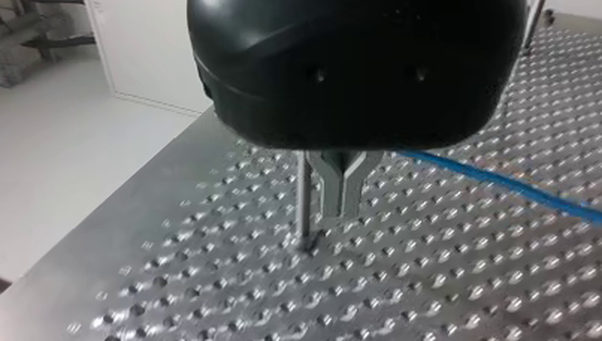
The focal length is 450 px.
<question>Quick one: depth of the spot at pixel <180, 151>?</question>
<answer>13.7 inches.</answer>
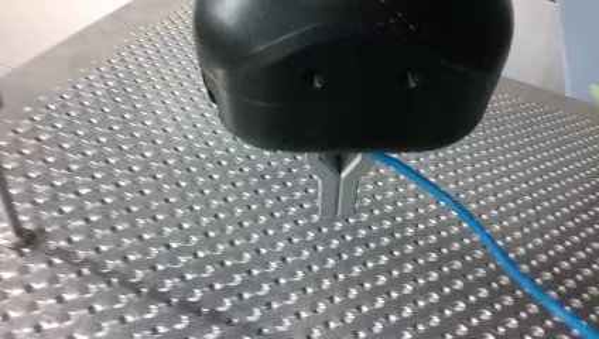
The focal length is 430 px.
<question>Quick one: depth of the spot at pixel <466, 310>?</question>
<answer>12.5 inches.</answer>
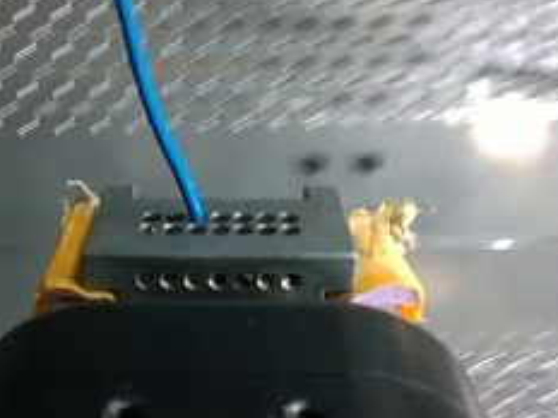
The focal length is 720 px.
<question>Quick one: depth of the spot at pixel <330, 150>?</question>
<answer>16.7 inches.</answer>
